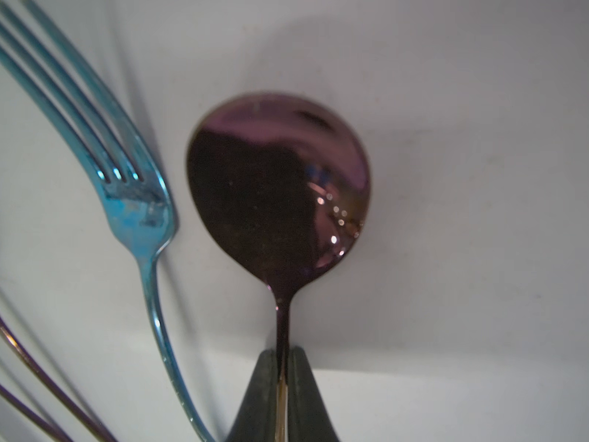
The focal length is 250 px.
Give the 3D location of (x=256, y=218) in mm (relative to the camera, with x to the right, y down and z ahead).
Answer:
(-10, -1, 64)

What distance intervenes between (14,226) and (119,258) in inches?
1.47

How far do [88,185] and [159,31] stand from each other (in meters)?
0.047

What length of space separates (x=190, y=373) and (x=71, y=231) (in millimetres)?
70

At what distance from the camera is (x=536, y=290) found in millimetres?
69

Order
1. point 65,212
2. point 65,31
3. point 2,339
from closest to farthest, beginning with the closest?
point 65,31 < point 65,212 < point 2,339

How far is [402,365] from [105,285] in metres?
0.110

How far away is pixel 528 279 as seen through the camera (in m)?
0.068

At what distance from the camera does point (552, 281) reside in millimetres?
68

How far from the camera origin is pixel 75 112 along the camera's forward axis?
6.2cm

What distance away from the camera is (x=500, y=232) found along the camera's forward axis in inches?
2.50

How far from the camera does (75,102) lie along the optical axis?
0.061 meters

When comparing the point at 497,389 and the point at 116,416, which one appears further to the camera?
the point at 116,416

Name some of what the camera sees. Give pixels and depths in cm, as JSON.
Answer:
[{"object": "blue fork", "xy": [138, 214], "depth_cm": 7.2}, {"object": "dark purple spoon", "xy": [275, 183], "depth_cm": 5.9}]

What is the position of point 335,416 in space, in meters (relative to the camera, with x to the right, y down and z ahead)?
(0.017, 0.077, 0.105)

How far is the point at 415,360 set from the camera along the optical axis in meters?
0.086

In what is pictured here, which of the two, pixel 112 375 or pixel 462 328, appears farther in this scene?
pixel 112 375

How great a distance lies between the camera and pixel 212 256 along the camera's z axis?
78mm
